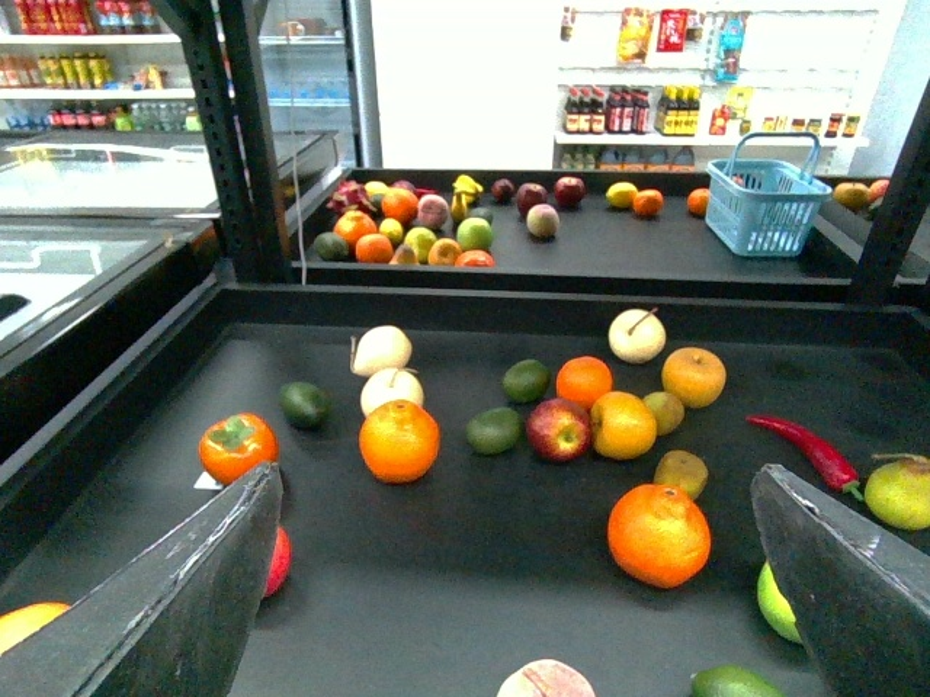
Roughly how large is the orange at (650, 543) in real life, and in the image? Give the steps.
Real size ≈ 9.5 cm
Opposite edges: (624, 570), (692, 502)
Apparent size = sqrt((692 - 624)^2 + (570 - 502)^2) = 96 px
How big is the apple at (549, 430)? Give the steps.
Real size ≈ 7.9 cm
Opposite edges: (526, 430), (590, 430)
Apparent size = 590 - 526 = 64 px
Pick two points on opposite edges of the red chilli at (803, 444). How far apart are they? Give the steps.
Real size ≈ 14.6 cm
Opposite edges: (767, 415), (858, 488)
Apparent size = sqrt((858 - 767)^2 + (488 - 415)^2) = 117 px
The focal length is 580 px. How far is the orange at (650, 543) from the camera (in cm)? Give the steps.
Depth = focal length * real size / apparent size = 580 * 9.5 / 96 = 57.4 cm
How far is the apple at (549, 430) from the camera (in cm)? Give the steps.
Depth = focal length * real size / apparent size = 580 * 7.9 / 64 = 71.6 cm
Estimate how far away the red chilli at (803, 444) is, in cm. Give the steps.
Depth = focal length * real size / apparent size = 580 * 14.6 / 117 = 72.4 cm
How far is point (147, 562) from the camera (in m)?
0.072
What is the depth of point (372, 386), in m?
0.780
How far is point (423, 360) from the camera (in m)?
0.941
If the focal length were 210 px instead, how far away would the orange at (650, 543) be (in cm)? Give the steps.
Depth = focal length * real size / apparent size = 210 * 9.5 / 96 = 20.8 cm
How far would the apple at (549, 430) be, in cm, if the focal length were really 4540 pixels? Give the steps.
Depth = focal length * real size / apparent size = 4540 * 7.9 / 64 = 560.4 cm
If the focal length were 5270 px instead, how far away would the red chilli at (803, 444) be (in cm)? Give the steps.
Depth = focal length * real size / apparent size = 5270 * 14.6 / 117 = 657.6 cm
